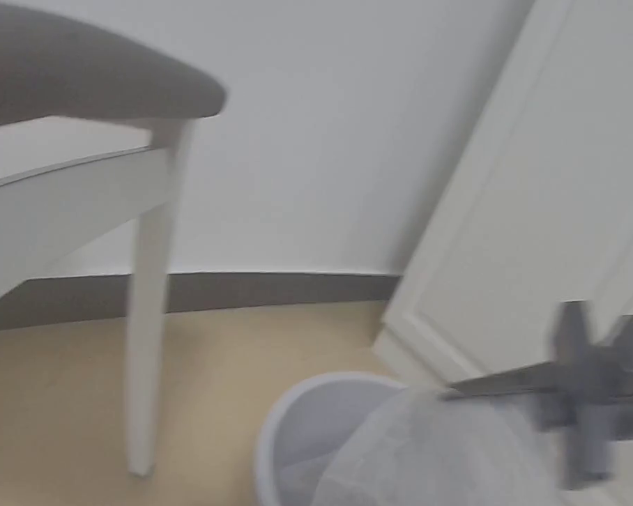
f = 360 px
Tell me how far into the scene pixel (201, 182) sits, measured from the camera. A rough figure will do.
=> Around 26 inches
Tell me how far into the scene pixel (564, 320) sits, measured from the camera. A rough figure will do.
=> Around 7 inches
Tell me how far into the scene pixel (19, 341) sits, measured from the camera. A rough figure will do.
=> Around 20 inches
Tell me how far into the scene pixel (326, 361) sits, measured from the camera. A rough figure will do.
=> Around 29 inches
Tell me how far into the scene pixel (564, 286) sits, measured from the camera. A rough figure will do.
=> Around 20 inches
